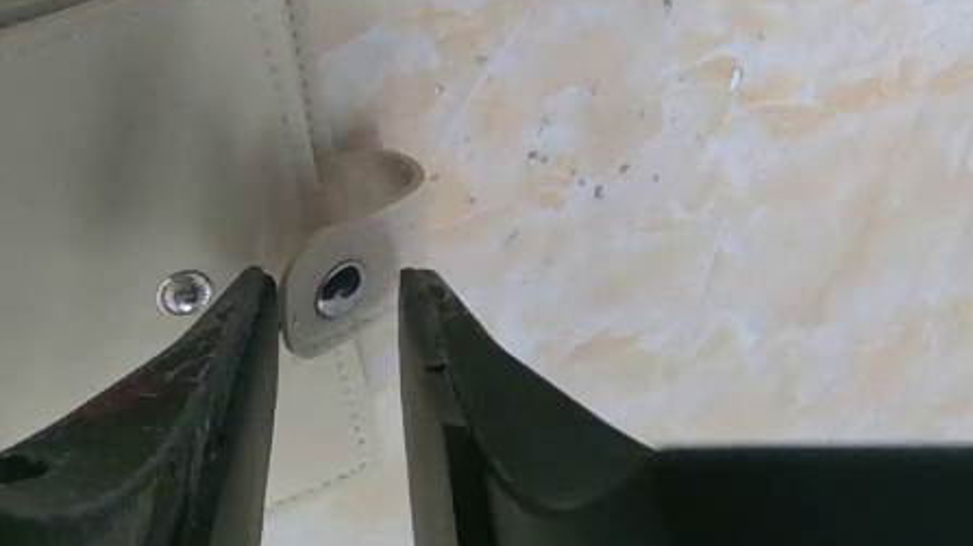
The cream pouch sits 0.049 m from the gripper's fingertips.
